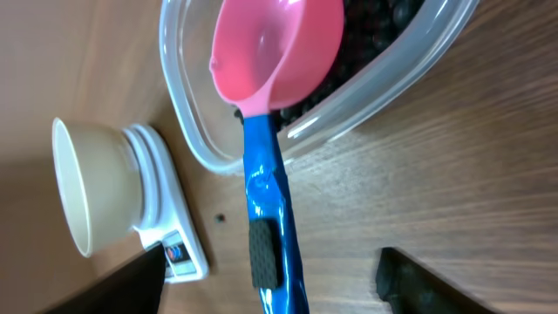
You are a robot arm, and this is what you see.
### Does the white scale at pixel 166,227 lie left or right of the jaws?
Relative to the end effector, the white scale at pixel 166,227 falls on the left.

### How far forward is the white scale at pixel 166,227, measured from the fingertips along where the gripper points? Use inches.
The fingertips would draw even with the white scale at pixel 166,227 after a forward move of 8.3 inches.

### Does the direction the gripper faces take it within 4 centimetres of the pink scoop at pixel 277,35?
no

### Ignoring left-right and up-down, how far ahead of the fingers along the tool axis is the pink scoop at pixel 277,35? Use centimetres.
The axial distance from the jaws to the pink scoop at pixel 277,35 is 8.8 centimetres.

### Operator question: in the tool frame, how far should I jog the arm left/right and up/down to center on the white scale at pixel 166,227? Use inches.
To line the gripper up with the white scale at pixel 166,227 in its own frame, it should move 5.4 inches to the left and 6.1 inches down.

